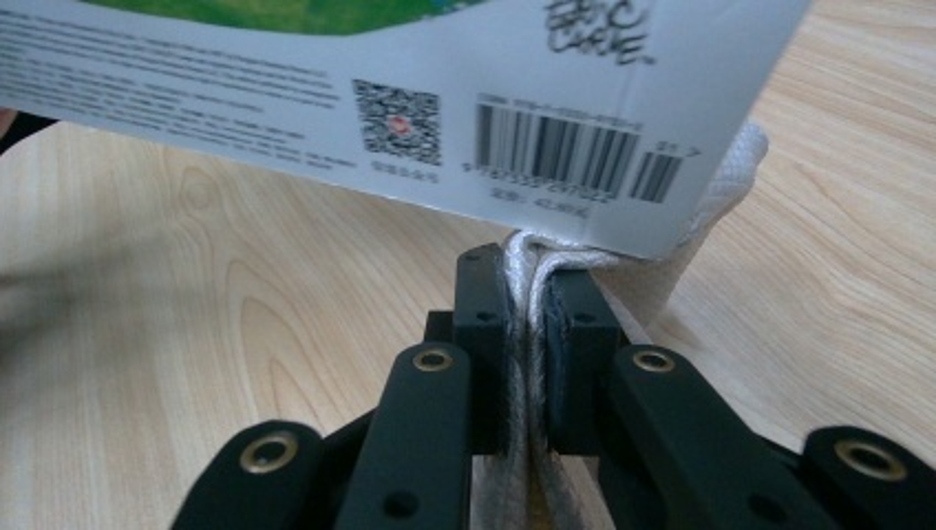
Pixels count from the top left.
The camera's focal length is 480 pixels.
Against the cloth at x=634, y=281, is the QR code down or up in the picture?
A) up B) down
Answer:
A) up
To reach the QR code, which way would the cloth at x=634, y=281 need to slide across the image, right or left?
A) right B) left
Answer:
B) left
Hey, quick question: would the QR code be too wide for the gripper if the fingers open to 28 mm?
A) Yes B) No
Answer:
B) No
